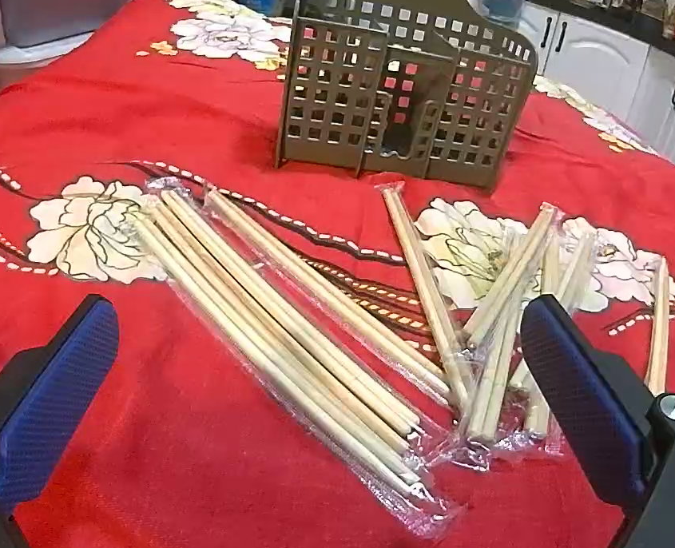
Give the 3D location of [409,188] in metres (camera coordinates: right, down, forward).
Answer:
(0.050, -0.058, 0.334)

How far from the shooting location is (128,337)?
0.188 meters

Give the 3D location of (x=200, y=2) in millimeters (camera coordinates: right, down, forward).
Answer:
(-206, -397, 633)

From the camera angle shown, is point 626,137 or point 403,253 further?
point 626,137

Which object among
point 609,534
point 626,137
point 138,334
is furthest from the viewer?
point 626,137

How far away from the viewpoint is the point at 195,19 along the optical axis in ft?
1.871

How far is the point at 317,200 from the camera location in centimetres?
30.6

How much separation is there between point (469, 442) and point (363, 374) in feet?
0.172

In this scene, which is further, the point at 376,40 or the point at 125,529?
the point at 376,40

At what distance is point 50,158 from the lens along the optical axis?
0.910ft

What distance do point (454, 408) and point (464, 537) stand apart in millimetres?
60

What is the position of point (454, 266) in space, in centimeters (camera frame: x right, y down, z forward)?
(6.6, -0.3, 27.5)

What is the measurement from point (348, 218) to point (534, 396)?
0.506ft

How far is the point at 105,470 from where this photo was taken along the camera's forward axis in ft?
0.458

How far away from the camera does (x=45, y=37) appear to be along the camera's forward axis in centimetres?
59.0

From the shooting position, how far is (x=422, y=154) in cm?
35.2

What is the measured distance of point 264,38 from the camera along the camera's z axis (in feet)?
1.862

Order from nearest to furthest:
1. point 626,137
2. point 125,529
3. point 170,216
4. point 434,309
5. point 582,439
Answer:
point 582,439 < point 125,529 < point 434,309 < point 170,216 < point 626,137

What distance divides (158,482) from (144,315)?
8.1cm

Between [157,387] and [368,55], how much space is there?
24.1 cm

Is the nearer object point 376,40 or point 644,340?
point 644,340

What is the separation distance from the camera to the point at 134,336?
19.0 cm
